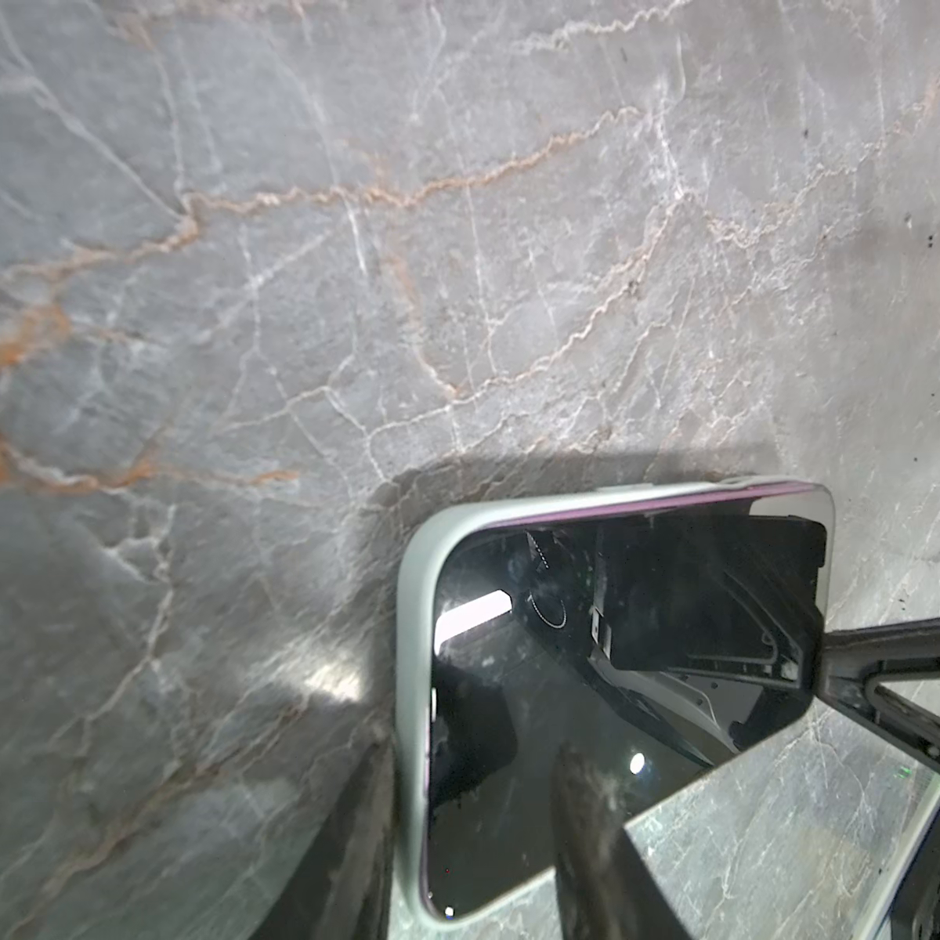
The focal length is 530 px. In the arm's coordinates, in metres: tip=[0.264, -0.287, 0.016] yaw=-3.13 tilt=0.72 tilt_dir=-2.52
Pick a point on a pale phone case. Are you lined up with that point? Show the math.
Pale phone case: at (417, 651)
Spot straight below the gripper: (456, 762)
Offset right in the picture ≈ -0.008 m
Offset up in the picture ≈ 0.021 m
Picture right, in the arm's axes = (cos(yaw), sin(yaw)) = (cos(-3.13), sin(-3.13)) = (-1.000, -0.012)
Picture up, in the arm's axes = (-sin(yaw), cos(yaw)) = (0.012, -1.000)
Move = offset right × picture right + offset up × picture up = -0.008 × (-1.000, -0.012) + 0.021 × (0.012, -1.000) = (0.008, -0.021) m
New position = tip + move = (0.264, -0.287) + (0.008, -0.021) = (0.272, -0.308) m
Length of the move = √(0.008² + (-0.021)²) = 0.022 m
Lined up (within 0.02 m)? 0.022 ≥ 0.02, so no
